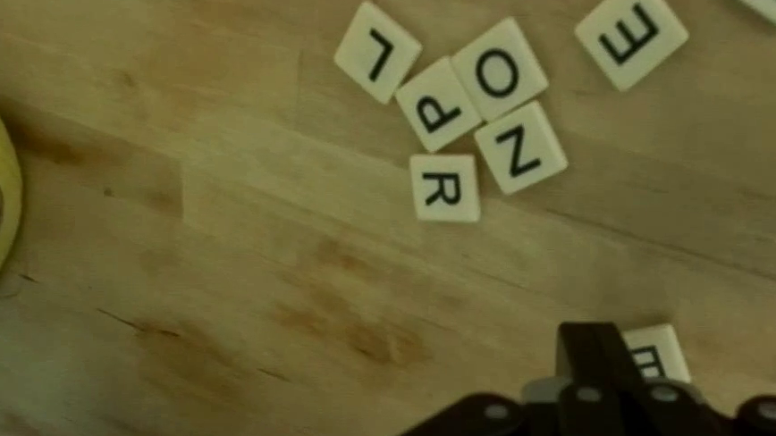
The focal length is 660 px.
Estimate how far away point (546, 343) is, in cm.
19.5
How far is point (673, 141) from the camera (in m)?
0.157
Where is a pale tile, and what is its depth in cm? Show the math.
Position in the image: (518, 142)
Edges: (488, 165), (555, 132)
Size in pixels = √((555 − 488)² + (165 − 132)²) = 75 px
True size ≈ 1.9 cm
Distance = focal length × true size ÷ size in pixels = 660 × 1.9 ÷ 75 = 16.7 cm
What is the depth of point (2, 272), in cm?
28.0
